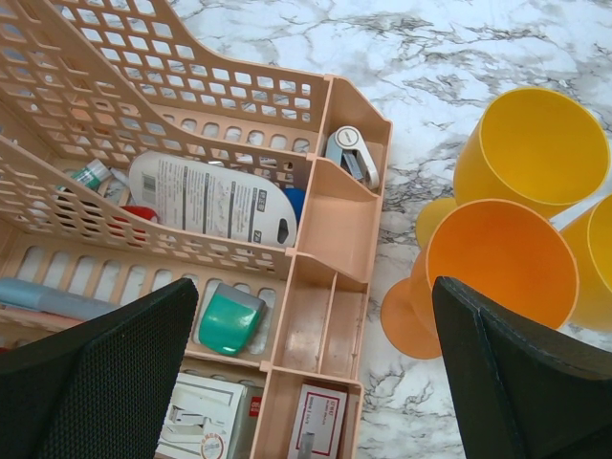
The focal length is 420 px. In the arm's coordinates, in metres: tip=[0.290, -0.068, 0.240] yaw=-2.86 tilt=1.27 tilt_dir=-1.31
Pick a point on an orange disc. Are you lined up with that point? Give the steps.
Orange disc: at (409, 337)
Going straight down, the gripper lands at: (304, 355)
Offset right in the picture ≈ 0.093 m
Offset up in the picture ≈ 0.018 m
Picture right, in the arm's axes = (cos(yaw), sin(yaw)) = (cos(-2.86), sin(-2.86)) = (-0.961, -0.278)
Picture up, in the arm's axes = (-sin(yaw), cos(yaw)) = (0.278, -0.961)
Move = offset right * picture right + offset up * picture up = 0.093 * (-0.961, -0.278) + 0.018 * (0.278, -0.961) = (-0.084, -0.043) m
Target = tip + move = (0.290, -0.068) + (-0.084, -0.043) = (0.206, -0.111) m
Length of the move = sqrt((-0.084)^2 + (-0.043)^2) = 0.094 m
Lined up (within 0.02 m)? 0.094 >= 0.02, so no
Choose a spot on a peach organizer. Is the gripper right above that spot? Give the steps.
Peach organizer: at (69, 81)
Going straight down, the gripper lands at: (304, 355)
Offset right in the picture ≈ -0.171 m
Offset up in the picture ≈ 0.171 m
Picture right, in the arm's axes = (cos(yaw), sin(yaw)) = (cos(-2.86), sin(-2.86)) = (-0.961, -0.278)
Picture up, in the arm's axes = (-sin(yaw), cos(yaw)) = (0.278, -0.961)
Move = offset right * picture right + offset up * picture up = -0.171 * (-0.961, -0.278) + 0.171 * (0.278, -0.961) = (0.212, -0.117) m
Target = tip + move = (0.290, -0.068) + (0.212, -0.117) = (0.502, -0.185) m
Length of the move = sqrt(0.212^2 + (-0.117)^2) = 0.242 m
Lined up (within 0.02 m)? 0.242 >= 0.02, so no
